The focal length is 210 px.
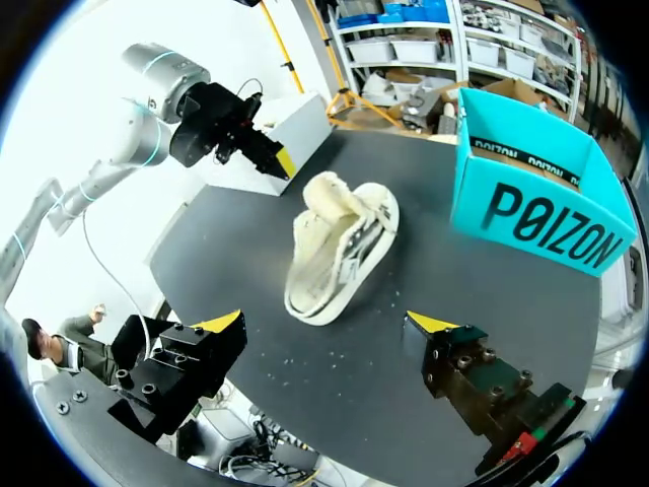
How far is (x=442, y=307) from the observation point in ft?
0.864

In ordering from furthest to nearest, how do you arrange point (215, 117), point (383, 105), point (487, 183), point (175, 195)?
point (383, 105)
point (175, 195)
point (487, 183)
point (215, 117)

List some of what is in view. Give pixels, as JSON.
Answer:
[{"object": "shoe", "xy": [335, 245]}]

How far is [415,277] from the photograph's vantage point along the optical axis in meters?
0.302

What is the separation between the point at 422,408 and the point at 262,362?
0.252 metres

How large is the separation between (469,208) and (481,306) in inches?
5.76

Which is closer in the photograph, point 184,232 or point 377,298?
point 377,298

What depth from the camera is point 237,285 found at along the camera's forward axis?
39.5 cm

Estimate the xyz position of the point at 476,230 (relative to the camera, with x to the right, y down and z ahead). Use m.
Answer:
(0.247, -0.017, 0.290)

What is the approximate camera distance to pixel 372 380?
0.240m

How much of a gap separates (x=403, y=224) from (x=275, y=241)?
0.249 m

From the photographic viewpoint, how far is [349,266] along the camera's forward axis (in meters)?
0.283

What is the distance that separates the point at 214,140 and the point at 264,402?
0.380 meters

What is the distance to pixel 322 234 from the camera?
31.0 cm

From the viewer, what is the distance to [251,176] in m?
0.474

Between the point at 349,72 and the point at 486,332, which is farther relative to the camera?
the point at 349,72

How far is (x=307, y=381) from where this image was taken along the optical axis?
0.860 feet

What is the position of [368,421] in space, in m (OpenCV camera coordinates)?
(0.057, 0.242, 0.207)
